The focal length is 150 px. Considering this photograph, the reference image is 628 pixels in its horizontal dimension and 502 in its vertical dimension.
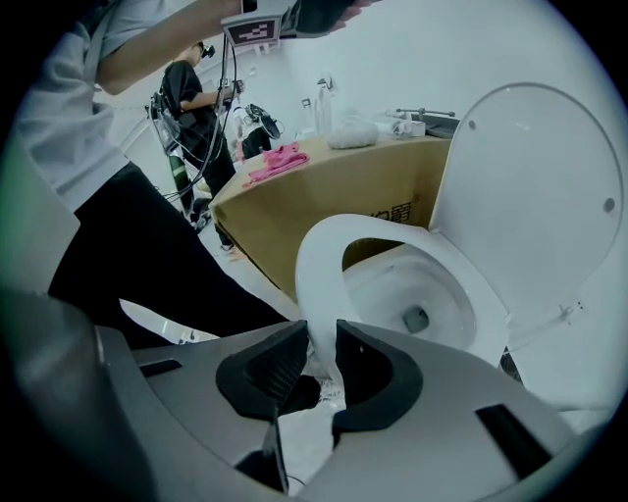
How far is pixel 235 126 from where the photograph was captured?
7.284 feet

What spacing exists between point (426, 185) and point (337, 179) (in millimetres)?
305

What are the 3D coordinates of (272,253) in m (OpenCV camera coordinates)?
(-0.145, 0.011, 0.453)

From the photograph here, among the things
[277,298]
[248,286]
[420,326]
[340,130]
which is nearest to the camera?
[340,130]

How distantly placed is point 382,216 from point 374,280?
20.4 centimetres

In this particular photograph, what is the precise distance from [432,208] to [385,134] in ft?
1.029

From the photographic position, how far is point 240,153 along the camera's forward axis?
2.577m

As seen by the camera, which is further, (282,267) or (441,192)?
(282,267)

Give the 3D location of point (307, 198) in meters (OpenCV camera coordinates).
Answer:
(-0.027, -0.127, 0.353)

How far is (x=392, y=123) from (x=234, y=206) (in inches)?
22.95

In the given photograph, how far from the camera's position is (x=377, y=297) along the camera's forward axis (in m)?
0.426

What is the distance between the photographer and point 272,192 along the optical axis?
321 mm

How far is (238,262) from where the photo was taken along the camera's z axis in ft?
4.178

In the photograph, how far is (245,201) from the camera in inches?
12.59

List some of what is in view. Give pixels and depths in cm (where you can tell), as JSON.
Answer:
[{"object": "bowl", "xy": [412, 295]}, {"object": "seat", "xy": [319, 256]}, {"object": "pink cloth", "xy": [277, 160], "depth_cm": 38.8}, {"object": "lid", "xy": [535, 197]}, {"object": "cardboard box", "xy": [324, 187], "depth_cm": 34.3}]

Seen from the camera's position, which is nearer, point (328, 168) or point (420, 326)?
point (328, 168)

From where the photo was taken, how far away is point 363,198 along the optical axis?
387mm

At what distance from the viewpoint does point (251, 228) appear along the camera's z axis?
376 millimetres
